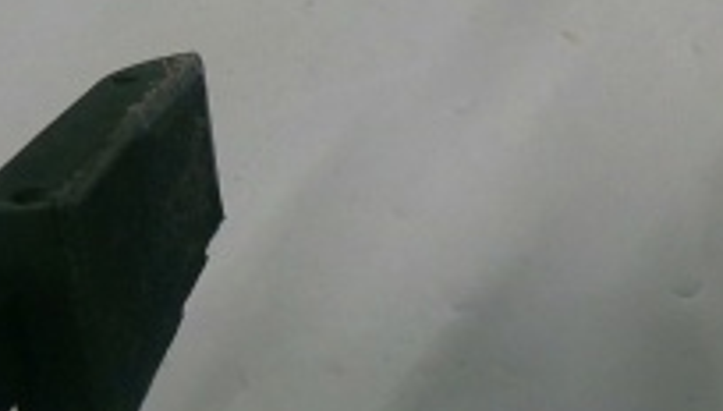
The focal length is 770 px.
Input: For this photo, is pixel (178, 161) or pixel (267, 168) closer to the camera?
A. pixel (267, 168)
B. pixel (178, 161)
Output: B
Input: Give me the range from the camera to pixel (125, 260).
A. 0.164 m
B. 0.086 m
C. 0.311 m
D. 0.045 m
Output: B
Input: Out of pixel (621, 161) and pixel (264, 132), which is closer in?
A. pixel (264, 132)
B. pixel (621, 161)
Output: B
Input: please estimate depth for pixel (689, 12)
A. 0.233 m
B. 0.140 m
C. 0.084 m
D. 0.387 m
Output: B
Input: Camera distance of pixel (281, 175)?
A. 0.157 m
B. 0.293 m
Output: A
